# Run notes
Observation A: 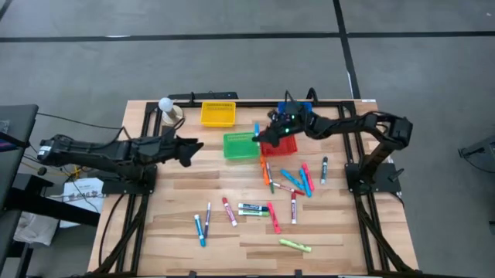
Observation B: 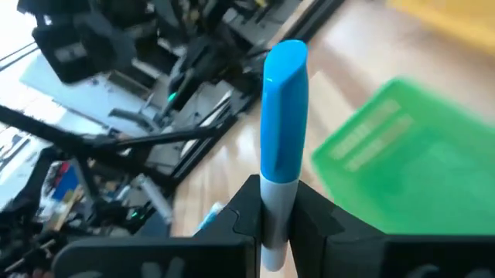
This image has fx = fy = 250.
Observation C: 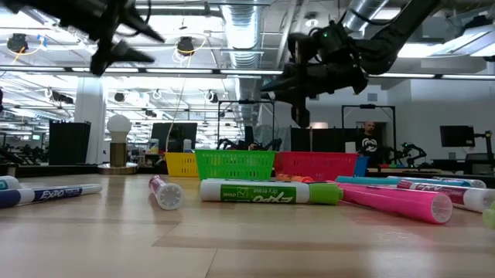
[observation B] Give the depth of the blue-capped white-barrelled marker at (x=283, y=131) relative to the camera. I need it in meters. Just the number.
0.065
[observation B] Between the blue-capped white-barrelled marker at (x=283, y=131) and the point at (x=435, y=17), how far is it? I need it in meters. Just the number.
0.253
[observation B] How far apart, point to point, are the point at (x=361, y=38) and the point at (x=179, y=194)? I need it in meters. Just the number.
0.551
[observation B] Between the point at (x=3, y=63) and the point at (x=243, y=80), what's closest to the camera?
point at (x=243, y=80)
